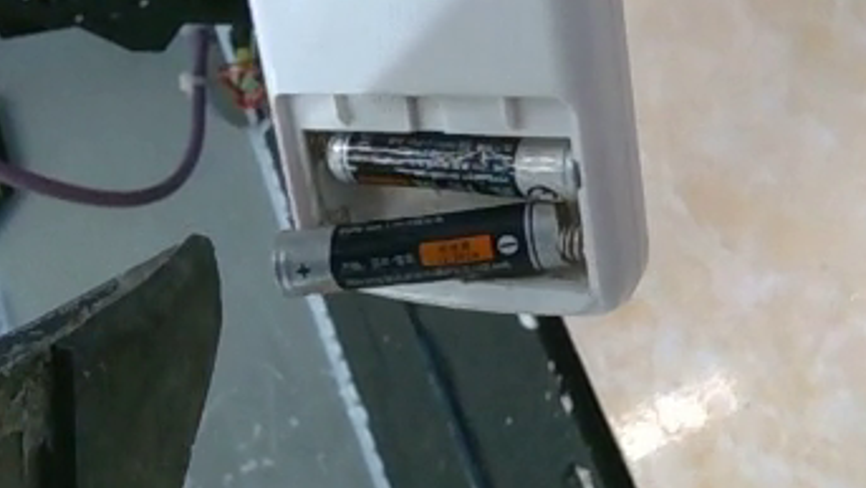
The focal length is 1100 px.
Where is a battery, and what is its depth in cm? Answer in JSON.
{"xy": [506, 241], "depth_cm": 14.8}
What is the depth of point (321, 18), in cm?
14.9
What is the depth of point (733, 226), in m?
0.352
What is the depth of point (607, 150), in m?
0.142
